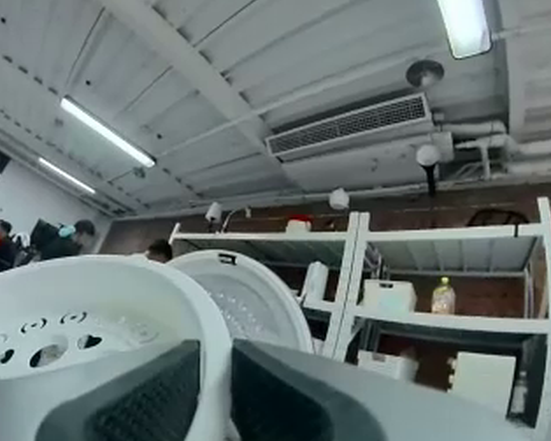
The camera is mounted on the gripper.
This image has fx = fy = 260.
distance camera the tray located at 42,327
Approximately 0.128 m

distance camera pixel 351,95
Approximately 1.860 m

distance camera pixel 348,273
Approximately 1.455 m

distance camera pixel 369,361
Approximately 1.286 m

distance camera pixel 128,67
Approximately 1.909 m

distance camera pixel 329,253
Approximately 1.877 m

